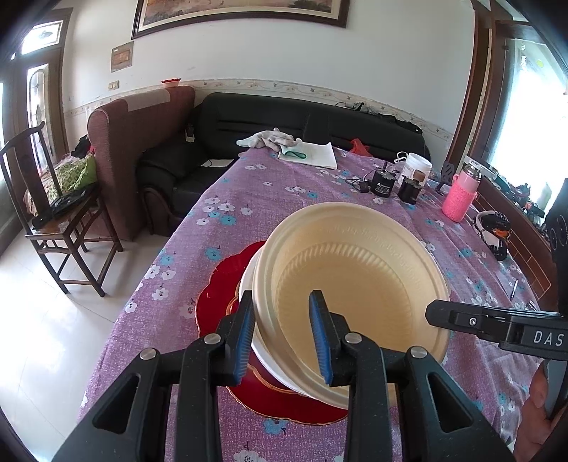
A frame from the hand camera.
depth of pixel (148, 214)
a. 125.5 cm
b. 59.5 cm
a. 125.5 cm
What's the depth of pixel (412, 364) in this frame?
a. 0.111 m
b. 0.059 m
b. 0.059 m
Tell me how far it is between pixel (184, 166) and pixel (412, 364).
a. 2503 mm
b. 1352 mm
b. 1352 mm
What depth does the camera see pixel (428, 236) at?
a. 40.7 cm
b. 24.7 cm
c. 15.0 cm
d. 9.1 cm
a. 40.7 cm
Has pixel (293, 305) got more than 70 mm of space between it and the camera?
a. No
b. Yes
b. Yes
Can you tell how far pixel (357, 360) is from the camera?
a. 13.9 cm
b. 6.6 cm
b. 6.6 cm
